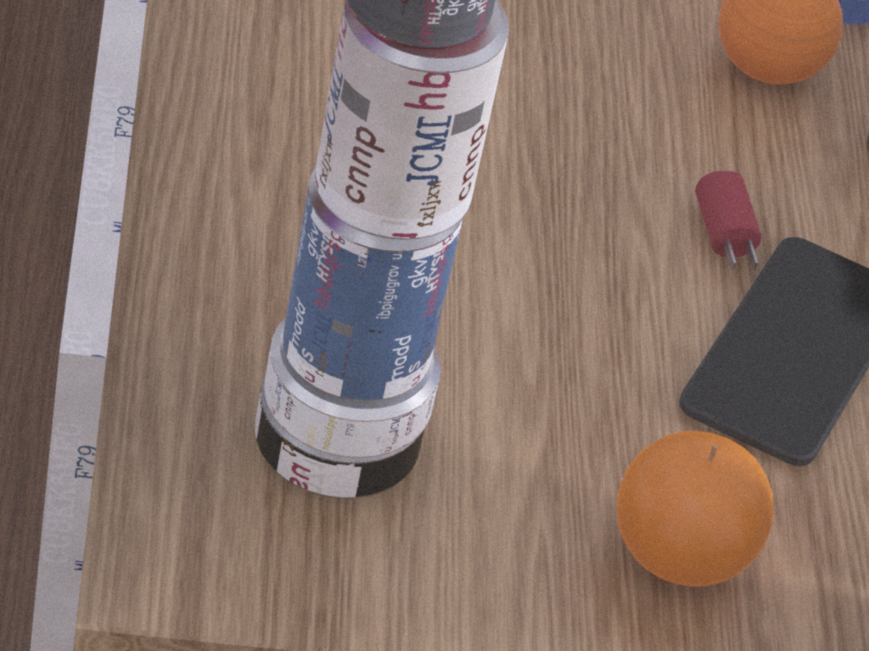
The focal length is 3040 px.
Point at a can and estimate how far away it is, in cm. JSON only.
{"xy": [364, 305], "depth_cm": 142.4}
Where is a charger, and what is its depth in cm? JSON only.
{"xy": [728, 215], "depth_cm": 168.2}
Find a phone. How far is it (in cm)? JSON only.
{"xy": [787, 354], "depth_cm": 163.5}
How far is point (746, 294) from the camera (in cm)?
166.6
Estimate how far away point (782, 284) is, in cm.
167.4
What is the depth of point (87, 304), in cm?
131.8
